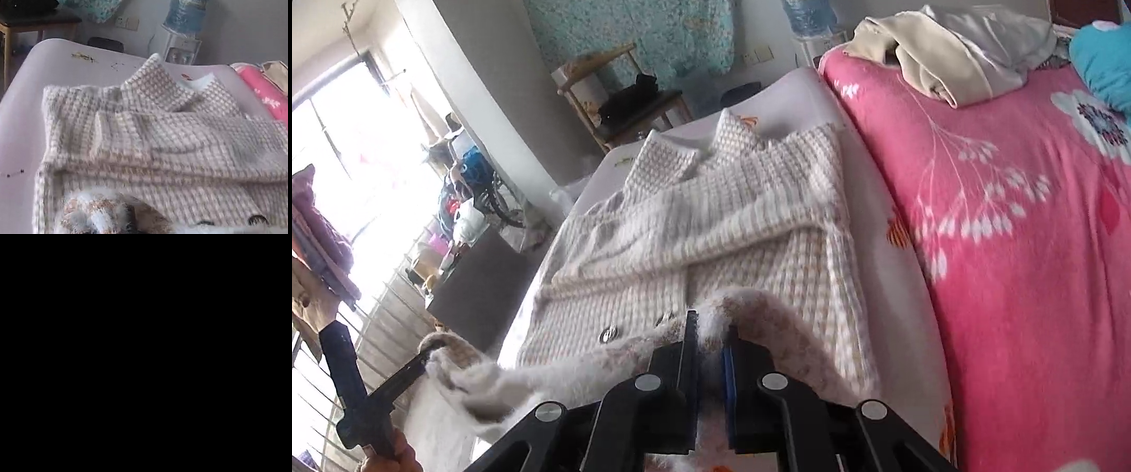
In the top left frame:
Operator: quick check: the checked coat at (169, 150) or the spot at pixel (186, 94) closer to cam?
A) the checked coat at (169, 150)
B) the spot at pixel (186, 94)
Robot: A) the checked coat at (169, 150)
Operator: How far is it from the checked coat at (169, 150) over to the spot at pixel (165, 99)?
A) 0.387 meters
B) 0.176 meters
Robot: B) 0.176 meters
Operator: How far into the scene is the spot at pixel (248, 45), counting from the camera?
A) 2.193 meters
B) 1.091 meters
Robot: A) 2.193 meters
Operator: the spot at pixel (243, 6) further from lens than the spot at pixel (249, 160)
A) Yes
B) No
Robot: A) Yes
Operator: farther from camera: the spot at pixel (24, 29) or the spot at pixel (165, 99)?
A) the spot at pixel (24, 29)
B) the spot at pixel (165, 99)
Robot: A) the spot at pixel (24, 29)
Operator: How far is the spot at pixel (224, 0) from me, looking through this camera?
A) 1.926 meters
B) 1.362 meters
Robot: A) 1.926 meters
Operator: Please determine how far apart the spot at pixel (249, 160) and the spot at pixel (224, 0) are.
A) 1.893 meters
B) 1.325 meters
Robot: A) 1.893 meters
